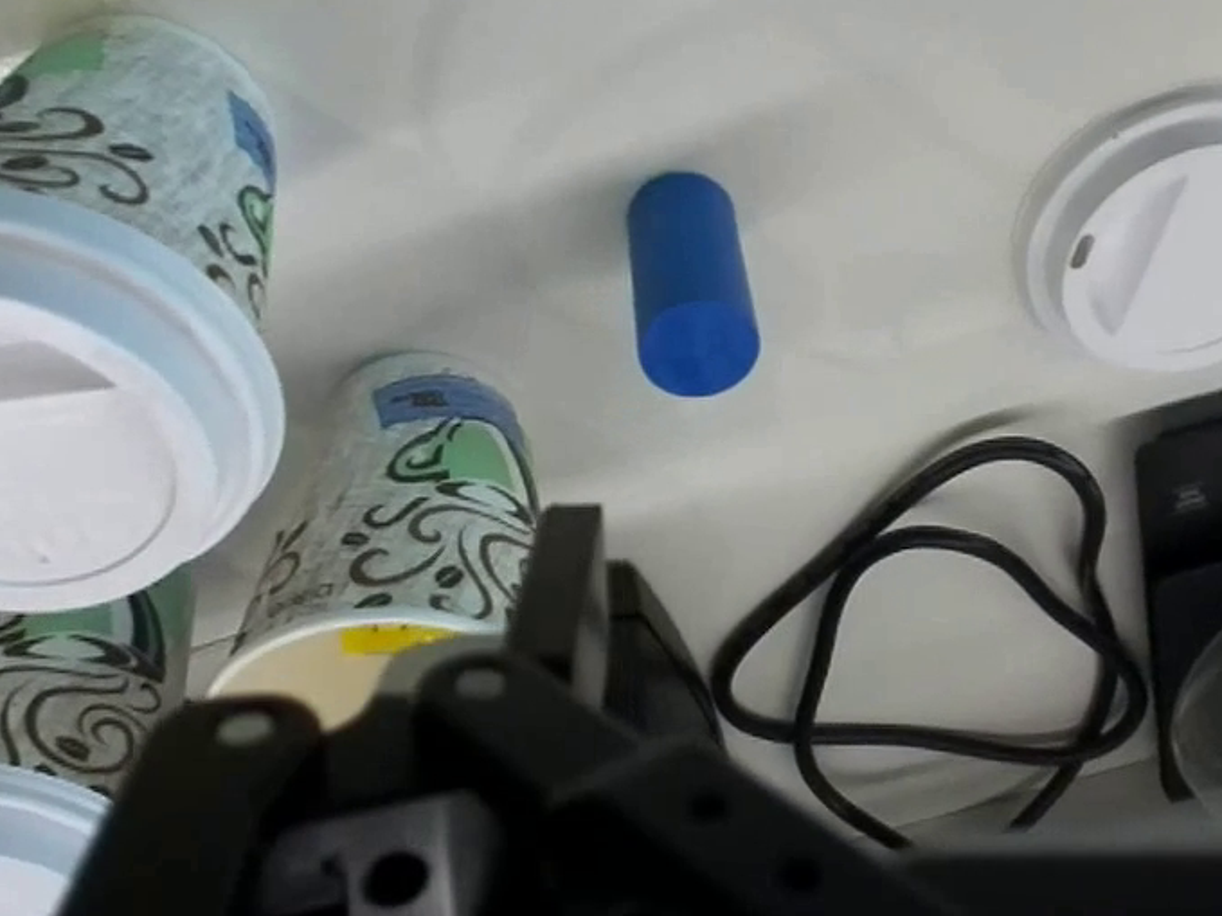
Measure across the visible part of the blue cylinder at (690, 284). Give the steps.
True size ≈ 2.8 cm
Endpoints: (634, 289), (747, 280)
Apparent size = √((747 - 634)² + (289 - 280)²) = 113 px
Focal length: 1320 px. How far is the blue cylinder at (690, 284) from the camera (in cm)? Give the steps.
Depth = focal length × true size / apparent size = 1320 × 2.8 / 113 = 32.7 cm
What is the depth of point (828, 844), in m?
0.089
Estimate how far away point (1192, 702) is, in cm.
45.9
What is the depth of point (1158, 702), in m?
0.476
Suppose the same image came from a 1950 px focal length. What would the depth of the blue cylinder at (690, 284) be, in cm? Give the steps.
Depth = focal length × true size / apparent size = 1950 × 2.8 / 113 = 48.3 cm
